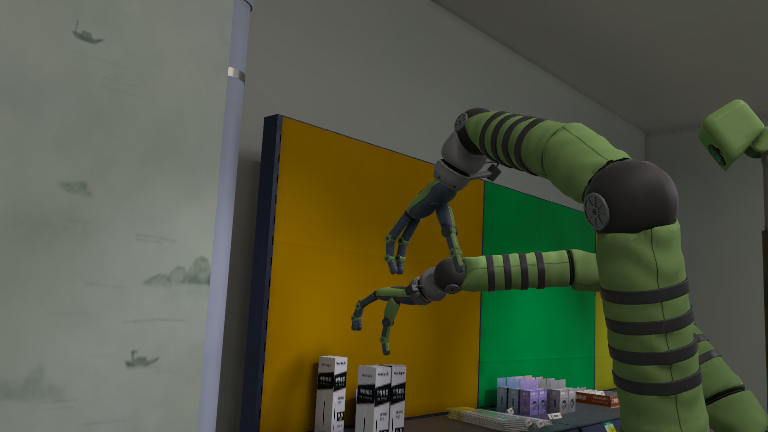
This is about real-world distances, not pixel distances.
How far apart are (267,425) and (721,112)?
114.0cm

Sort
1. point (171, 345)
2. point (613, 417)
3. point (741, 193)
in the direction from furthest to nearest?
point (741, 193)
point (613, 417)
point (171, 345)

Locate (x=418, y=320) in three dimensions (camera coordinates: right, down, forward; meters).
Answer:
(0.103, 0.311, 1.952)

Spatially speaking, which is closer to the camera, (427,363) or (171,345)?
(171,345)

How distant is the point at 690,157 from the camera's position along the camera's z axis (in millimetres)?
3800

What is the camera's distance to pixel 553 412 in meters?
2.156

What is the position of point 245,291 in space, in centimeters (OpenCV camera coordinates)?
(-36.7, 20.0, 173.6)

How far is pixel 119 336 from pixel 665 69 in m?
2.631

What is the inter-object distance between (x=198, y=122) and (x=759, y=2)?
6.637ft

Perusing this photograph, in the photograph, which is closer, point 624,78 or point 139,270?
point 139,270

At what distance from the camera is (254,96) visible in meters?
1.793

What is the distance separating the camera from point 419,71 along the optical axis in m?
2.351

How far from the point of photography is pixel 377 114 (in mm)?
2168

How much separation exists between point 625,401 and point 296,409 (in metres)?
0.983

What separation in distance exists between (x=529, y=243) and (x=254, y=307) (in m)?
1.260

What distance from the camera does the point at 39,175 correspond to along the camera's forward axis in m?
1.174

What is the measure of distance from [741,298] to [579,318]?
1.347m

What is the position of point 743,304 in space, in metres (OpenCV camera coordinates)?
(1.928, 0.475, 3.513)

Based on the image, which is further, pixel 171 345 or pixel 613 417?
pixel 613 417

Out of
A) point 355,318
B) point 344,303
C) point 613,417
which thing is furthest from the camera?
point 613,417

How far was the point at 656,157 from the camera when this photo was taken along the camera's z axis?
393.1 cm

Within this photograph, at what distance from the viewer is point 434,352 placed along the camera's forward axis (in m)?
2.002

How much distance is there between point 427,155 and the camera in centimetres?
235.9
